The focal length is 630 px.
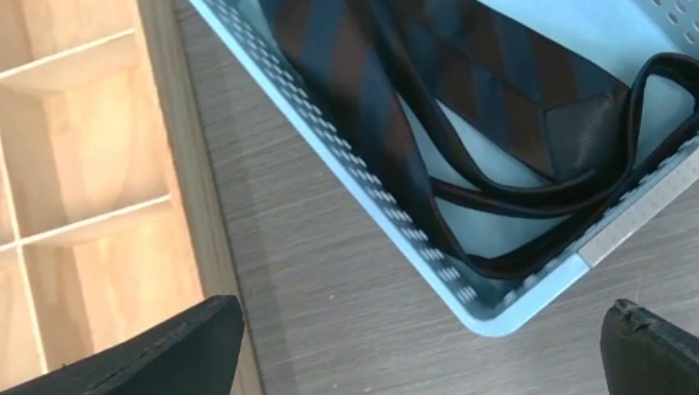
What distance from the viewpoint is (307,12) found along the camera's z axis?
14.70 inches

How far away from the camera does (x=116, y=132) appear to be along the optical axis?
1.503ft

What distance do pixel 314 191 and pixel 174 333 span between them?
0.305 m

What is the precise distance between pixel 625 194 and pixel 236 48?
230 millimetres

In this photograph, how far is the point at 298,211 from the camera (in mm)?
424

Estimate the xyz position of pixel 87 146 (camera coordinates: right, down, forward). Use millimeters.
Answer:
(-179, -34, 462)

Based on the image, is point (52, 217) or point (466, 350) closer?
point (466, 350)

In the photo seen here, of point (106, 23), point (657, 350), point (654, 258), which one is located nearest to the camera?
point (657, 350)

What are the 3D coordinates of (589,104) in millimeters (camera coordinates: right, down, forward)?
(137, -53, 346)

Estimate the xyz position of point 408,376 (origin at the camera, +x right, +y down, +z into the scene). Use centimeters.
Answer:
(3.9, 11.5, 39.2)

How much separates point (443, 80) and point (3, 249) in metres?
0.298

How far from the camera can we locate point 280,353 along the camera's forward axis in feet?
1.369

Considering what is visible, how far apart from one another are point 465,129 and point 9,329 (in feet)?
1.146

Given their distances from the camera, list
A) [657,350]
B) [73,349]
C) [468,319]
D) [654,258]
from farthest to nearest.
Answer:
1. [73,349]
2. [654,258]
3. [468,319]
4. [657,350]

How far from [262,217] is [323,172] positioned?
0.051 m

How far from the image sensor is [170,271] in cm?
44.1

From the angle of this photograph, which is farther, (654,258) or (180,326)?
(654,258)

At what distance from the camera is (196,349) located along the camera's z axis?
127 millimetres

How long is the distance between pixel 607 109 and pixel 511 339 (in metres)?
0.150

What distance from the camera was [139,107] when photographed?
0.456 meters

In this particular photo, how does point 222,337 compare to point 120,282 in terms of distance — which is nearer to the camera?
point 222,337

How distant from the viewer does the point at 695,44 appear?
1.116 feet

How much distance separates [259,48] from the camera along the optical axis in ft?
1.284
